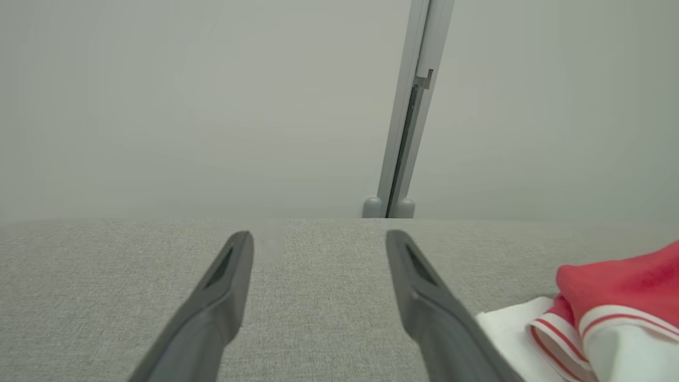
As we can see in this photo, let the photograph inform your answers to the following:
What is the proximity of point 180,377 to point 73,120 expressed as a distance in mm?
707

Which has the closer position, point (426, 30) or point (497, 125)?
point (426, 30)

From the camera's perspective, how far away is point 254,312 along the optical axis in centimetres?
23.3

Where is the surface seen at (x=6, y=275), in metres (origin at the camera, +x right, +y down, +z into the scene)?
(-0.272, 0.068, 0.249)

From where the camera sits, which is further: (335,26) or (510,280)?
(335,26)

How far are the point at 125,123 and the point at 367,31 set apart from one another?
18.09 inches

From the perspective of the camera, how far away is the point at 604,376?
0.160 metres

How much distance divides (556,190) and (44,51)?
3.440 ft

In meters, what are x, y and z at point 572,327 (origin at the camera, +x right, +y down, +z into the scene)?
(0.153, 0.090, 0.216)

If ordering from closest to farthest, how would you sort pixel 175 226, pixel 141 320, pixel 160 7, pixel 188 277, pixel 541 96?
pixel 141 320 < pixel 188 277 < pixel 175 226 < pixel 160 7 < pixel 541 96

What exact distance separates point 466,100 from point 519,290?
47.7 cm

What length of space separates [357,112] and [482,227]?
34.2 centimetres

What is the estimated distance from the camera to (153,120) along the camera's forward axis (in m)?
0.605

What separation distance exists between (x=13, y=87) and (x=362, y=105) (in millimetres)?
607

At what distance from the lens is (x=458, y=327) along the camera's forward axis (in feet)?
0.235

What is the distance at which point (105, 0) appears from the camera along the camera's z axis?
20.34 inches

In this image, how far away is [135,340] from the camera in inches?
7.93

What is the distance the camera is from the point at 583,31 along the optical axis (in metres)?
0.641

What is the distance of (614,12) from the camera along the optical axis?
634 mm

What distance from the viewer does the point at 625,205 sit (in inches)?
33.11

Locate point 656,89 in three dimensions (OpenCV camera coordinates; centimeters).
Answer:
(65.8, -21.3, 71.0)

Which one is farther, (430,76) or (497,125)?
(497,125)

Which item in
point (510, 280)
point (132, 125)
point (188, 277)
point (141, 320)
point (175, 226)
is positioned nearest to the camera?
point (141, 320)
